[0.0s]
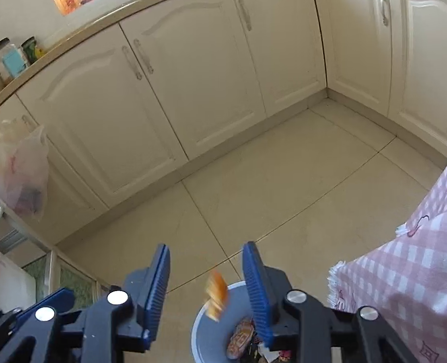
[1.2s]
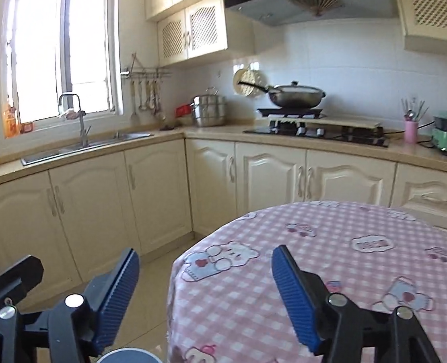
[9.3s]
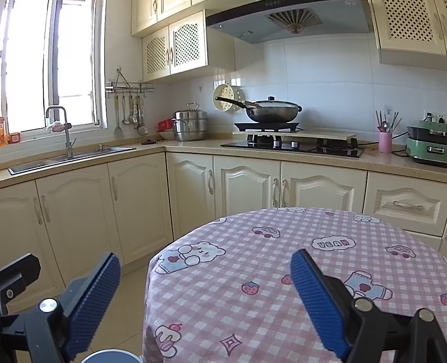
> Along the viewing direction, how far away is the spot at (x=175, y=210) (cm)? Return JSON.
{"value_cm": 168.5}
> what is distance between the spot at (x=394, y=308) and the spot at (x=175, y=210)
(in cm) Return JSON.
{"value_cm": 154.4}
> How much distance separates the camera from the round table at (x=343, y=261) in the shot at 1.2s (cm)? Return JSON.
{"value_cm": 35.9}
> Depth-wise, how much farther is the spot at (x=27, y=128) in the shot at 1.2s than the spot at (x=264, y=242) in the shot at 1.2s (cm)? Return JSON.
{"value_cm": 81.9}
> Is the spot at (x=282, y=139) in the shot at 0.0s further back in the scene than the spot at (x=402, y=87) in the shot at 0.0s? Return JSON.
{"value": true}
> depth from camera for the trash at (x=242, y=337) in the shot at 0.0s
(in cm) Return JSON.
{"value_cm": 56.0}
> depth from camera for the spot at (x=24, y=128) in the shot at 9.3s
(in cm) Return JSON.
{"value_cm": 134.7}
